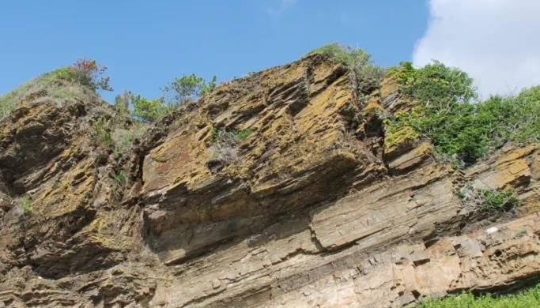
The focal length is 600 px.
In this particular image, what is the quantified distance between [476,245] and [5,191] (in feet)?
41.2

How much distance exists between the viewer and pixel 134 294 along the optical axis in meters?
13.9

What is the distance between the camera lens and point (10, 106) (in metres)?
18.0

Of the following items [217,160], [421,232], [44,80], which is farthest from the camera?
[44,80]

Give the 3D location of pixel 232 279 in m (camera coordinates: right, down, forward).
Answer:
(-0.85, 2.78, 13.25)

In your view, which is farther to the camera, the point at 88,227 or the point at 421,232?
the point at 88,227

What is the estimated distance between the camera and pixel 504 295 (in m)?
10.6

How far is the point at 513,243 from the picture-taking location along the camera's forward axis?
1087cm

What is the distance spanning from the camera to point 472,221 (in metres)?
11.7

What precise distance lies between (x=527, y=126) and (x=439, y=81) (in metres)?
2.20

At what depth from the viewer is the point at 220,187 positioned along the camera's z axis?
551 inches

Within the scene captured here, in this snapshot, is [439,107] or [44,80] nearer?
[439,107]

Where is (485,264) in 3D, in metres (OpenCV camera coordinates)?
(3.77, 1.96, 10.92)

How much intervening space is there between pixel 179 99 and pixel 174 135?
4442 millimetres

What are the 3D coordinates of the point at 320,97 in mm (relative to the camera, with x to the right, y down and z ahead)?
(1158, -1309, 14227)

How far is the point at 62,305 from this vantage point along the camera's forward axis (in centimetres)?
1435

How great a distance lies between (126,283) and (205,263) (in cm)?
199

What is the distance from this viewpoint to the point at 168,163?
15258mm

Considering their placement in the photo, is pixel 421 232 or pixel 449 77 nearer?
pixel 421 232

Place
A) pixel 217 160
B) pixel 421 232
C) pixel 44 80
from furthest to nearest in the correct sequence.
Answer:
1. pixel 44 80
2. pixel 217 160
3. pixel 421 232

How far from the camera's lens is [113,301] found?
13968mm

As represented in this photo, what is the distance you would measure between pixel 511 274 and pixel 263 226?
5.23 metres

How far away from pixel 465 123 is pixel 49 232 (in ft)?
34.0
